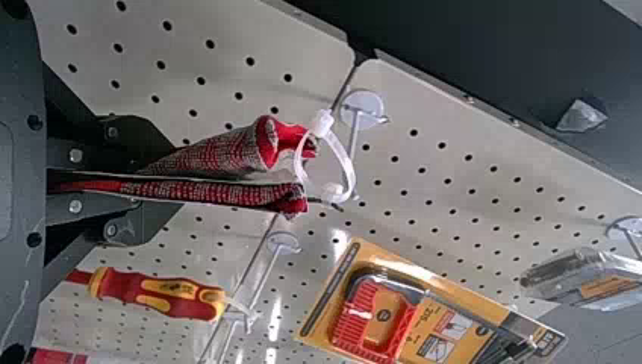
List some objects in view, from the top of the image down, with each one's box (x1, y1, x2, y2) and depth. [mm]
metal pegboard hook: [338, 89, 391, 200]; 253 mm
metal pegboard hook: [198, 215, 301, 364]; 350 mm
hex key set package: [297, 238, 566, 364]; 315 mm
red yellow screwdriver: [67, 267, 226, 322]; 252 mm

